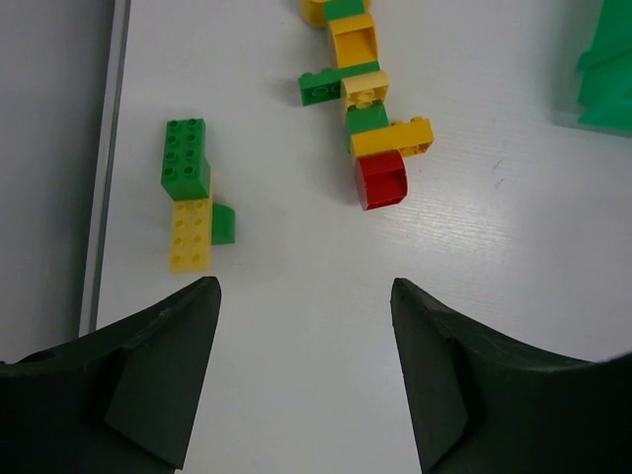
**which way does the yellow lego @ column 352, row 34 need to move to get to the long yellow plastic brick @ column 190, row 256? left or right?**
left

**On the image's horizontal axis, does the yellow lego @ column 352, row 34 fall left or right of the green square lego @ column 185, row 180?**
right

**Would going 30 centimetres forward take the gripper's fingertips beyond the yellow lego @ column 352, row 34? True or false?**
true

